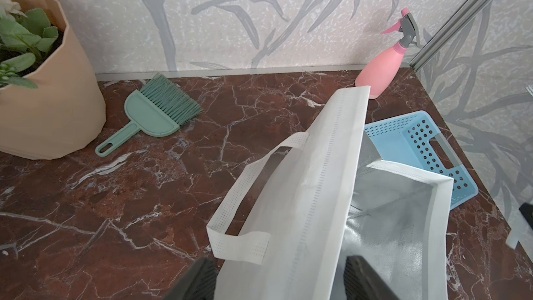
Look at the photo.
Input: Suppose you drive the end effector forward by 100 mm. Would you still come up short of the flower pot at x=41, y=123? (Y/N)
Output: Y
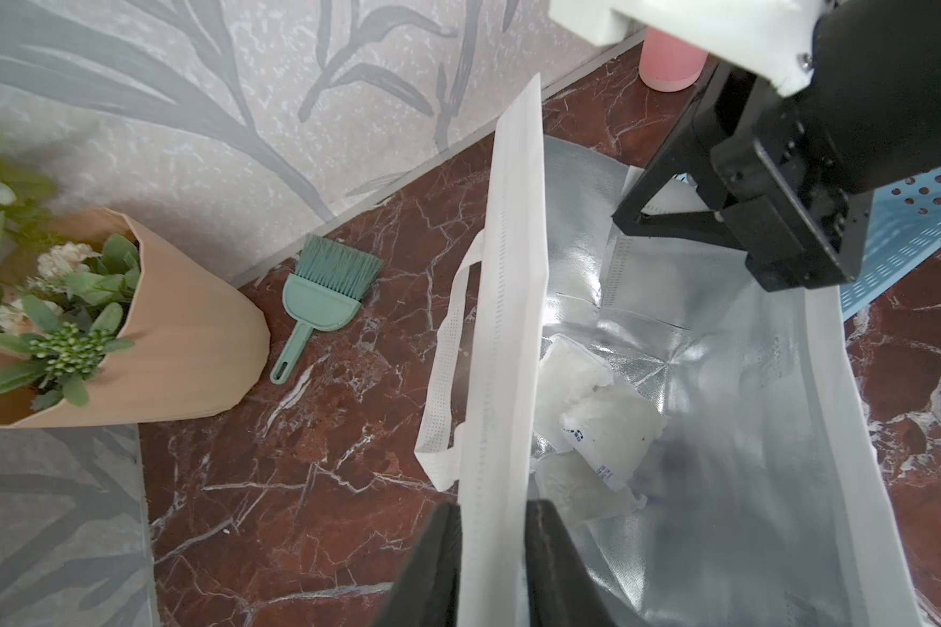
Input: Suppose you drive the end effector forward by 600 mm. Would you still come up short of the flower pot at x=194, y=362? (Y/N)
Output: N
